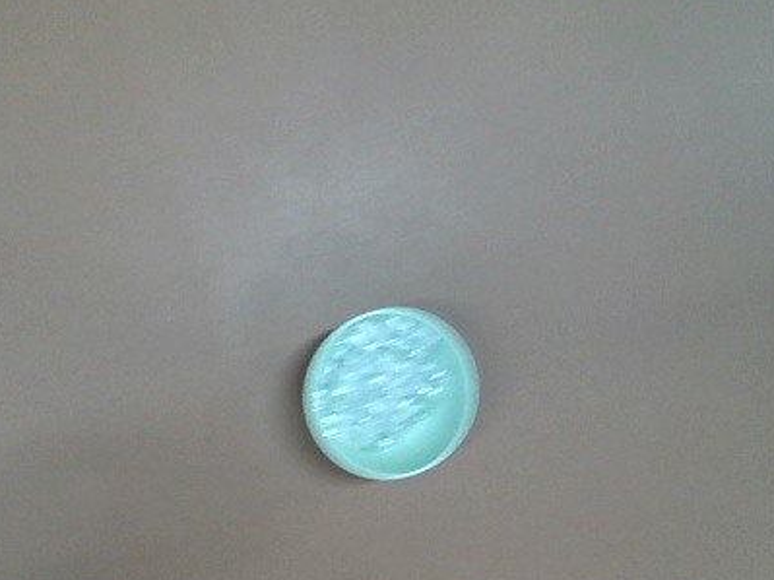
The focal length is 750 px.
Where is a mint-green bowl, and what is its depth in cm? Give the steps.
Pixel: (390, 386)
Opposite edges: (313, 432), (470, 353)
Size in the image = sqrt((470 - 313)^2 + (432 - 353)^2) = 176 px
Real size: about 14.2 cm
Depth = focal length * real size / size in the image = 750 * 14.2 / 176 = 60.5 cm
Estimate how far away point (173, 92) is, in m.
0.614
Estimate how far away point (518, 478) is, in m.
0.666
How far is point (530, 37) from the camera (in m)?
0.650
